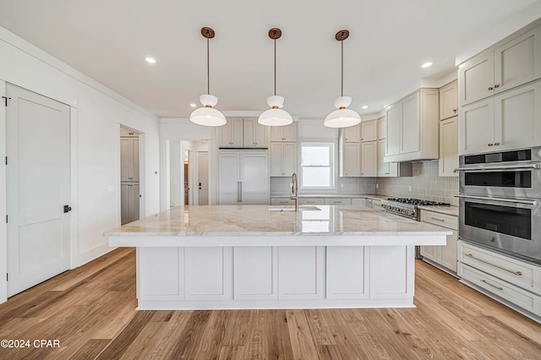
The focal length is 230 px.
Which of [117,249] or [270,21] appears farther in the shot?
[117,249]

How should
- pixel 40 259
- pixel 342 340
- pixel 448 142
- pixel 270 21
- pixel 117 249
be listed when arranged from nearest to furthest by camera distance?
pixel 342 340 < pixel 270 21 < pixel 40 259 < pixel 448 142 < pixel 117 249

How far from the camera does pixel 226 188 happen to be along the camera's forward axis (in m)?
4.80

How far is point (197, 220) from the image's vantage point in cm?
216

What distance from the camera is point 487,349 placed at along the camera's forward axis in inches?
65.9

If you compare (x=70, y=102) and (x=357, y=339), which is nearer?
(x=357, y=339)

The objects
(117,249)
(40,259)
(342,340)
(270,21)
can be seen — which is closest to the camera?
(342,340)

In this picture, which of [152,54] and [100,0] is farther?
[152,54]

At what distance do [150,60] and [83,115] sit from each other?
137cm

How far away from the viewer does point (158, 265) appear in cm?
211

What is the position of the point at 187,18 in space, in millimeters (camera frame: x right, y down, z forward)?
(-736, -1430, 2045)

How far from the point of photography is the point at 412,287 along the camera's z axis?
2.19m

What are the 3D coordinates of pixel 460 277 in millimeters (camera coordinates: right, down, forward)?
(2285, 1176, 2787)

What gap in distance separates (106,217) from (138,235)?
2.58 m

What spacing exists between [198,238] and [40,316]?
5.50 feet

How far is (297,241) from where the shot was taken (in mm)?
1768

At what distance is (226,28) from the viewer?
7.15 feet

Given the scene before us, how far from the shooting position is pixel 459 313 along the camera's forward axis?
210cm

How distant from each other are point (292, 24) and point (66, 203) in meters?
3.42

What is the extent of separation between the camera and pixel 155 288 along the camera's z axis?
2.13 metres

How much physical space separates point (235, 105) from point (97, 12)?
2597 millimetres

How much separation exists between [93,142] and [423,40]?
14.5ft

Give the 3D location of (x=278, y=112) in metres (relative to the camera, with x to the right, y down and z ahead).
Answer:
(0.08, -0.66, 2.28)
